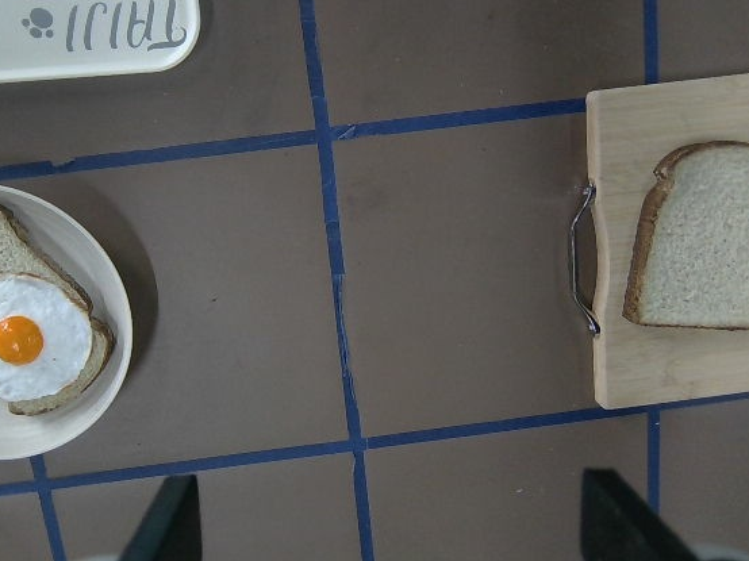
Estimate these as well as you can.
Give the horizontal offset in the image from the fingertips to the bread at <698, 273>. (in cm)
24.5 cm right.
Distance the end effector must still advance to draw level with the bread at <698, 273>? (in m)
0.295 m.
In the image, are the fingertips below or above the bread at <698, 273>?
Below.
